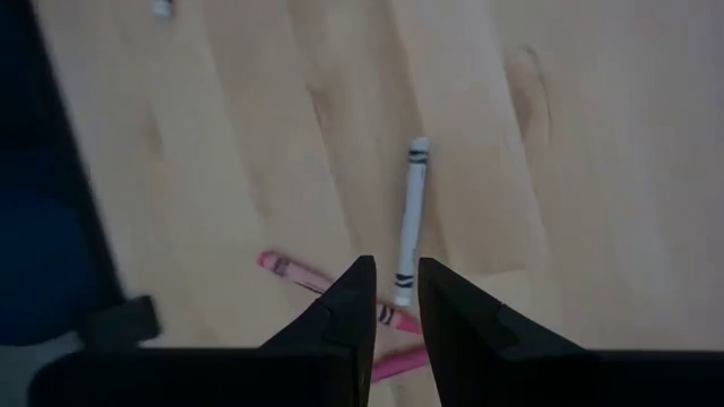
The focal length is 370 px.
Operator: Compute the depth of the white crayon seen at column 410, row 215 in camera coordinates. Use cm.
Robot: 18.0 cm
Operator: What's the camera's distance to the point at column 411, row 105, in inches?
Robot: 7.0 in
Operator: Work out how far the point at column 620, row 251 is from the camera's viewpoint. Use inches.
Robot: 6.5 in
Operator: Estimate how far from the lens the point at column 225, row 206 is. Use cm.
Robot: 20.4 cm
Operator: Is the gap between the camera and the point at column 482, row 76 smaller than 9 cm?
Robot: no
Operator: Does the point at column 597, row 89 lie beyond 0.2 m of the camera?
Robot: no
